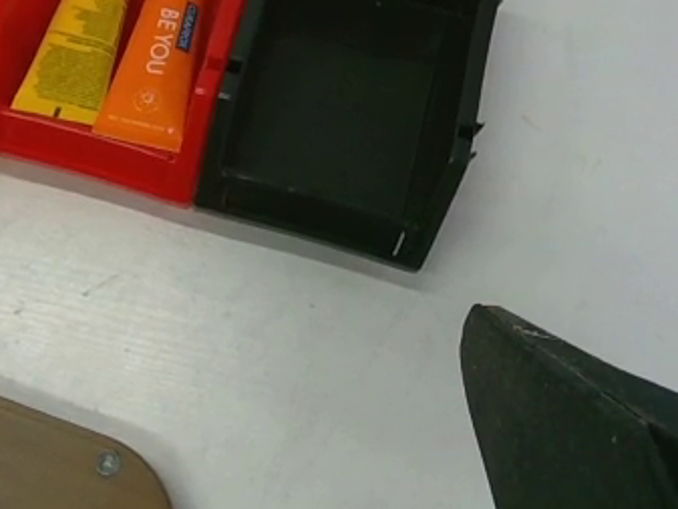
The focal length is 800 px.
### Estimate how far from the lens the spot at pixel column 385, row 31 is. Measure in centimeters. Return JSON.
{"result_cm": 46.9}

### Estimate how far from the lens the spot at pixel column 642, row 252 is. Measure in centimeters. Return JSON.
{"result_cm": 46.3}

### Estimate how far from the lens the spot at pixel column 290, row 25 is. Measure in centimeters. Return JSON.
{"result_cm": 46.1}

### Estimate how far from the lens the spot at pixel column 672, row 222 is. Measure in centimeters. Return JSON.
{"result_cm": 47.0}

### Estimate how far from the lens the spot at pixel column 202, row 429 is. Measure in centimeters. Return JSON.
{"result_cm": 39.8}

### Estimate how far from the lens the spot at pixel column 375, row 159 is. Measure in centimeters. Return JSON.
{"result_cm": 44.7}

